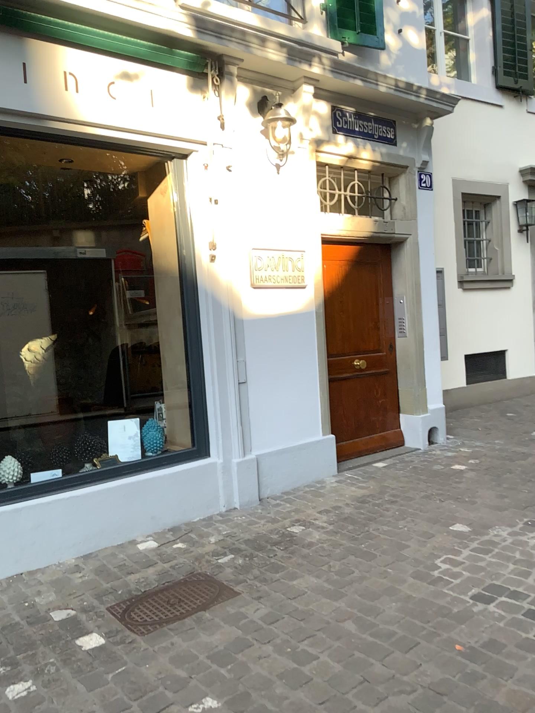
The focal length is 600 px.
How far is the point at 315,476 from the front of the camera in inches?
174

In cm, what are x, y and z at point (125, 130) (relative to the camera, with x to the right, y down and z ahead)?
(-82, -127, 346)

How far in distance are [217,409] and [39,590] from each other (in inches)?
58.8

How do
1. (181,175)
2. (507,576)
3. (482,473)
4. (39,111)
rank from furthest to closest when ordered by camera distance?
(482,473), (181,175), (39,111), (507,576)

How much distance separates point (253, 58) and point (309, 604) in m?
3.21

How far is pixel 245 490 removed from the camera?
398cm

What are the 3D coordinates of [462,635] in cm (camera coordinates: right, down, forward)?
(80, 116, 242)

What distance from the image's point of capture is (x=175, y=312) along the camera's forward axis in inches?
172

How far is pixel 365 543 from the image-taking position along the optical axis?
11.3ft

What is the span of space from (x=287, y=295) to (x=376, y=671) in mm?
2571

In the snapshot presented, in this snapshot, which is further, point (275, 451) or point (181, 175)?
point (275, 451)

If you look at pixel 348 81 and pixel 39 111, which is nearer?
pixel 39 111

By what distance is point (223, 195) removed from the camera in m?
3.95

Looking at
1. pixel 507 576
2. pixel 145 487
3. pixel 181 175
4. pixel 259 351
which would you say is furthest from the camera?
pixel 259 351

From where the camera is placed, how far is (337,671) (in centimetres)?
222

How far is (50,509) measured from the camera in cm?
321

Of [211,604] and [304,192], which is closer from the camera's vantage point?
[211,604]

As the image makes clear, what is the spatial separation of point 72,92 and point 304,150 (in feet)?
5.54

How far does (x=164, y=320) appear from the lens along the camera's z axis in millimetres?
4488

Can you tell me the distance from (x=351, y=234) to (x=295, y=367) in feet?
3.86

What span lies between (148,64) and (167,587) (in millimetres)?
2933

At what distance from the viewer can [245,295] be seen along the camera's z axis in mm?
4027

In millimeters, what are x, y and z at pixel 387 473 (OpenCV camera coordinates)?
(996, 1027, 4898)
